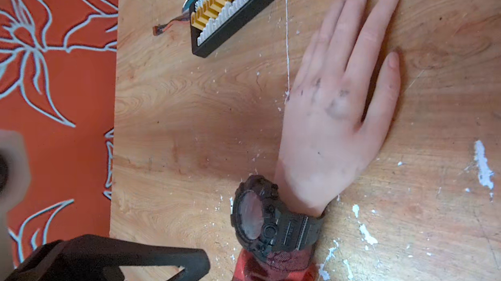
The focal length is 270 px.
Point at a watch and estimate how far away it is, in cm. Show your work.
Location: (270, 228)
Edge pixels: (233, 202), (310, 246)
Apparent size = √((310 - 233)² + (246 - 202)²) = 89 px
Real size ≈ 7.2 cm
Distance = focal length × real size / apparent size = 270 × 7.2 / 89 = 21.8 cm
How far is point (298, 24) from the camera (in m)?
0.268
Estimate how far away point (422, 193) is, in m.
0.189
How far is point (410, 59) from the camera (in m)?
0.197
